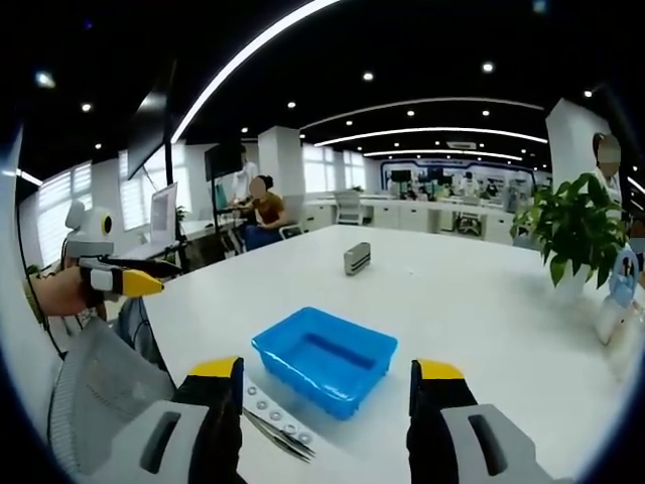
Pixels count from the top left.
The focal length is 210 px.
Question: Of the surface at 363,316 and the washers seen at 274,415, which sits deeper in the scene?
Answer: the surface at 363,316

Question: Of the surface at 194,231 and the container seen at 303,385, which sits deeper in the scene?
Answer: the surface at 194,231

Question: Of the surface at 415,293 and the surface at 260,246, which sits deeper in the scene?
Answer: the surface at 260,246

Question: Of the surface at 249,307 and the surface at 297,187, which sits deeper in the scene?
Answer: the surface at 297,187

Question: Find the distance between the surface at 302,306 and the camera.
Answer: 45.4 cm

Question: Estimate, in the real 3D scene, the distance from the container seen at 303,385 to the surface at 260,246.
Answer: 191.0 cm

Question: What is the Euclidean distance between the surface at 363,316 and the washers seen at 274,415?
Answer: 25.5 cm

